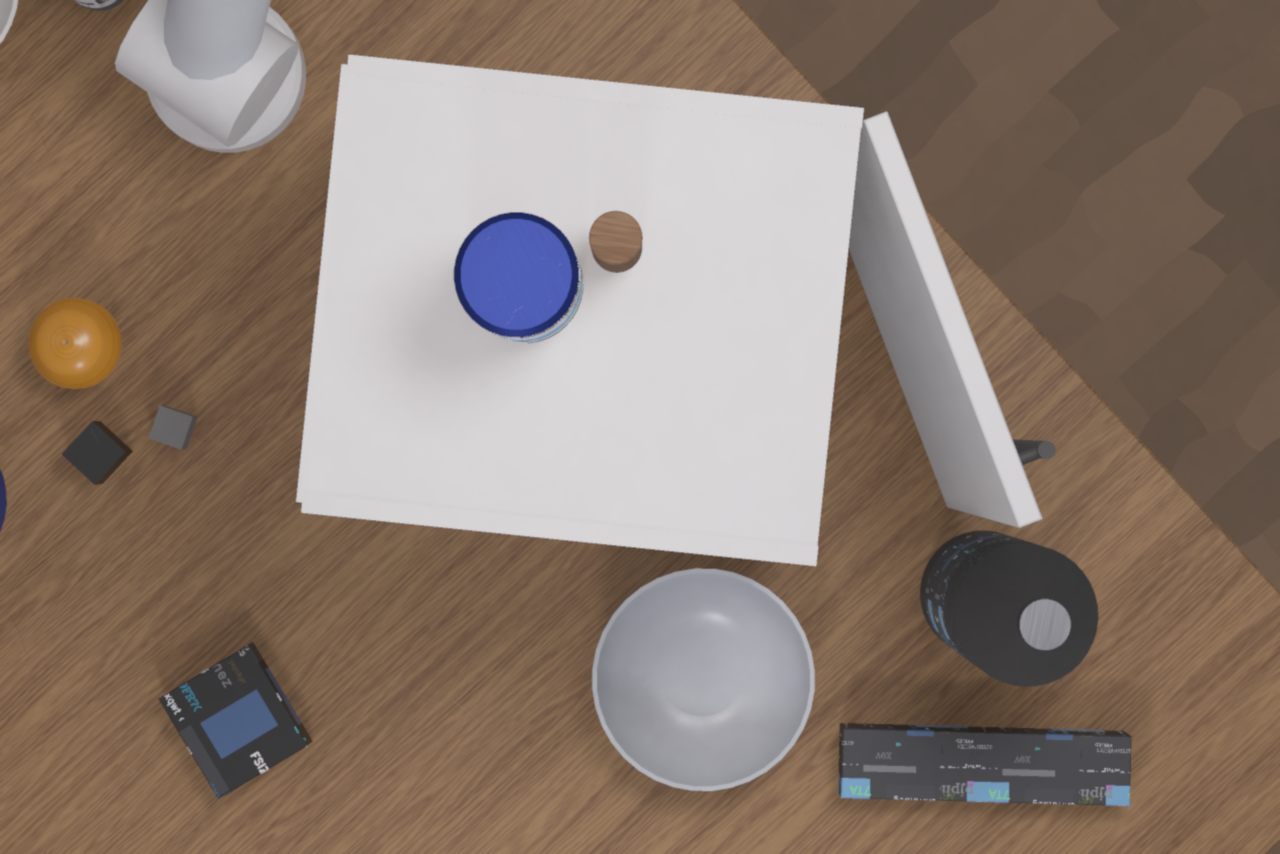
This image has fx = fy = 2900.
Of the bowl @ (703,679) and the bottle @ (1010,607), the one with the larger depth is the bowl.
In terms of distance to the camera, between the box @ (235,720) and the cylinder @ (616,241) the larger belongs to the box.
The spot at (621,115) and the spot at (248,731) differ in depth, and the closer of them is the spot at (621,115).
From the viewpoint of this photo, the spot at (1066,346) is nine feet away.
Given the spot at (210,723) and the spot at (982,172), the farther one from the lens is the spot at (982,172).
Seen from the camera, the spot at (641,734) lies at a depth of seven feet.
The spot at (976,330) appears at a camera distance of seven feet.
